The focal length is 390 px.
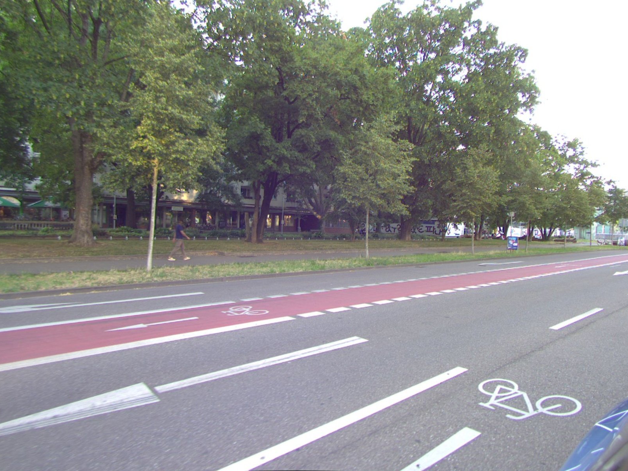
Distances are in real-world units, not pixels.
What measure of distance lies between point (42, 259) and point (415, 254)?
1831 centimetres

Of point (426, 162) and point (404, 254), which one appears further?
point (426, 162)

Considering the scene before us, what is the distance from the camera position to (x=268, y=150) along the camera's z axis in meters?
16.4

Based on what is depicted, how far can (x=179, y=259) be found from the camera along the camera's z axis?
51.0ft

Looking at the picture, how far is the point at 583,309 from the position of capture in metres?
8.11

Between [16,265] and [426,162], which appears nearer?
[16,265]

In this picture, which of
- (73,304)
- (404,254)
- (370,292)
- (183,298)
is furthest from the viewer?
(404,254)

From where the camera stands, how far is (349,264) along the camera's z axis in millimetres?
15818

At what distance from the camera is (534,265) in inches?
732

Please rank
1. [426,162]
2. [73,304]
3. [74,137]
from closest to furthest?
[73,304], [74,137], [426,162]

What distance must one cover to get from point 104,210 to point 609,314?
175 feet

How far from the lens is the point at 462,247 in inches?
1224

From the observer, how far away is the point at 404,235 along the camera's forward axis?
109ft

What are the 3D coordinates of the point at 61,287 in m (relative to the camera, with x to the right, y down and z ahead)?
(-5.87, 1.17, 8.78)

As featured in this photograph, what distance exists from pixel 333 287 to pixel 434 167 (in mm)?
19224

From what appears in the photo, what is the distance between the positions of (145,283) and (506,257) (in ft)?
70.9

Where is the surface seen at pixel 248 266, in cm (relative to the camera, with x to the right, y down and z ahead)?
(-242, 110, 1433)

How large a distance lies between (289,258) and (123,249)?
7121 millimetres

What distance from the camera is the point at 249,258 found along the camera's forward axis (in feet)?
56.4

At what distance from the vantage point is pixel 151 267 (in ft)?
42.4

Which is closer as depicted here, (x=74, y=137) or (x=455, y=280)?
(x=455, y=280)

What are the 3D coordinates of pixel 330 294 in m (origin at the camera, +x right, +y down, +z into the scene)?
(0.39, 1.33, 9.16)

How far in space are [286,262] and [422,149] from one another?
14.5m
